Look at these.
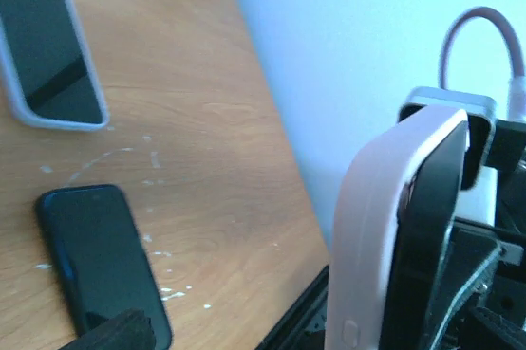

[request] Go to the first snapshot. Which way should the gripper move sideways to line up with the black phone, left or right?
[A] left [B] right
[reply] A
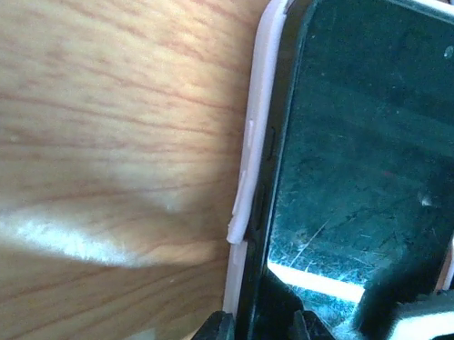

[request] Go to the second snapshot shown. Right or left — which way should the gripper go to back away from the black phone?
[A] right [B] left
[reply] B
